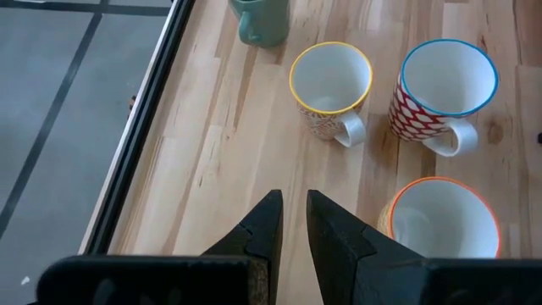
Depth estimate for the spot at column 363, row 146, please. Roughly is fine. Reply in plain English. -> It's 361mm away.
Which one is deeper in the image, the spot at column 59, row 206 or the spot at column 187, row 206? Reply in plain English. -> The spot at column 59, row 206, by depth.
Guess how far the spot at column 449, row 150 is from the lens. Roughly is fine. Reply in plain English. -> Roughly 292mm from the viewpoint.
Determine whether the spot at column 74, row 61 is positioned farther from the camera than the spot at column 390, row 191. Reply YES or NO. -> YES.
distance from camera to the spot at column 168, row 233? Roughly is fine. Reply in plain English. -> 369mm, roughly.
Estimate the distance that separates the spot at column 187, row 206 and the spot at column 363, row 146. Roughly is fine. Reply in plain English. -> About 251mm apart.
